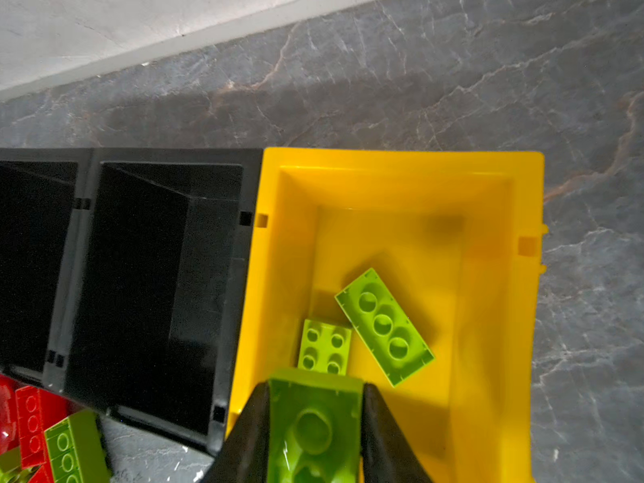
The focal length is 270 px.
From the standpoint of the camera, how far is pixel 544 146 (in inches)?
6.86

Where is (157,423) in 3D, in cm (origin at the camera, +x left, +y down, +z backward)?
(10.7, 11.1, -17.4)

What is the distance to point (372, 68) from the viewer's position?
0.209 meters

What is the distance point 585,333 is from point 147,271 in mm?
289

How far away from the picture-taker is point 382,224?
191mm

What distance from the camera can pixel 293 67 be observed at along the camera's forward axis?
227mm

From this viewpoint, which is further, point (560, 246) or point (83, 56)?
point (83, 56)

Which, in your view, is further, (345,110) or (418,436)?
(345,110)

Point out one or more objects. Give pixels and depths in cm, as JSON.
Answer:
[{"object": "yellow container", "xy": [402, 159], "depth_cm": 11.8}, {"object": "lime green lego", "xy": [314, 427], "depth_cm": 7.9}]

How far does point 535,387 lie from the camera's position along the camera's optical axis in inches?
6.42

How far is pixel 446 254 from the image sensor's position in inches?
7.06

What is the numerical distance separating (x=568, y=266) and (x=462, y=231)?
61 millimetres

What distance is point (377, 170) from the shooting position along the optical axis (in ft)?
0.394

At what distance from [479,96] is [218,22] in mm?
256

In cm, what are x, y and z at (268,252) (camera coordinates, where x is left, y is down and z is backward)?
(2.6, 0.5, -13.0)

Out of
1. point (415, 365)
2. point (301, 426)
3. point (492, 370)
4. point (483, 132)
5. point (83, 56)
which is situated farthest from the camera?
point (83, 56)

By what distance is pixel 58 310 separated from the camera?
0.529 feet

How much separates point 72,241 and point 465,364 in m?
0.241
